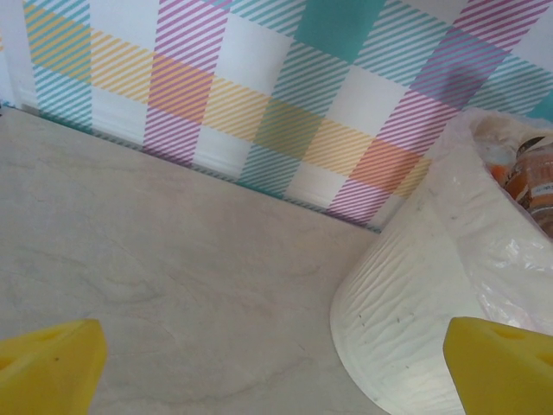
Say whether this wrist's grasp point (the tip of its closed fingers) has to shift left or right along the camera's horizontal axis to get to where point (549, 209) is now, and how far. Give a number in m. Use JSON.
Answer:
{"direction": "right", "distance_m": 0.183}

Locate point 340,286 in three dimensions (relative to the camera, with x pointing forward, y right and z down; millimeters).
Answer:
(498, 102, 115)

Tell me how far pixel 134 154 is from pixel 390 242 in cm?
42.3

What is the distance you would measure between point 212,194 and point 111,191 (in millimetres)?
151

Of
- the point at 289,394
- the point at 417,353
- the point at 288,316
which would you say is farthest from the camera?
the point at 288,316

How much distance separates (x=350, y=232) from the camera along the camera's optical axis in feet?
2.023

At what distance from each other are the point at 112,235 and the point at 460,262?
40.3 cm

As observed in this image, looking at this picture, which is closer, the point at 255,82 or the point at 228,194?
the point at 255,82

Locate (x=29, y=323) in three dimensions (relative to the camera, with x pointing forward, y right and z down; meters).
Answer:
(0.348, -0.251, 0.119)

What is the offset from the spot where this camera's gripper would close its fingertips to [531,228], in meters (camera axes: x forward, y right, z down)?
(0.131, 0.172, -0.022)

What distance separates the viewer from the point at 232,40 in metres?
0.452

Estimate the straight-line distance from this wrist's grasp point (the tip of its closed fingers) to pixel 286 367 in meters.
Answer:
0.356

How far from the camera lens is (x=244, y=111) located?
0.520m

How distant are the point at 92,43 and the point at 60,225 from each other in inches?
10.12

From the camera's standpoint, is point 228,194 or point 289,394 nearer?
point 289,394

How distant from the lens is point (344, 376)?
16.89 inches

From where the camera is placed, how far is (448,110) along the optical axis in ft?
1.602

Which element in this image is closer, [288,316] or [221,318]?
[221,318]

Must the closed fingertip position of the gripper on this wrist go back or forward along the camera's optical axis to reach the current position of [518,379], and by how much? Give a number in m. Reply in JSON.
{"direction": "back", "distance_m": 0.025}

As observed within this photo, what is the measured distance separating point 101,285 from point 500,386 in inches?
16.34

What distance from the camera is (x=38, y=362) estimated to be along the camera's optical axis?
2.67 inches

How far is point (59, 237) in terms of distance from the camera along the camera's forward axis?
420 mm

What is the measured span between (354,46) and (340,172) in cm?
20.7

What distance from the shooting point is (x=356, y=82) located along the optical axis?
47.4 centimetres

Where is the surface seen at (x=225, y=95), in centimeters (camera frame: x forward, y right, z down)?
(50.6, -6.8, -16.9)

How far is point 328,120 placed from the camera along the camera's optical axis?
0.519 metres

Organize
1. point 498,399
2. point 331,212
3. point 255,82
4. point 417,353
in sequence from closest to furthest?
point 498,399, point 417,353, point 255,82, point 331,212
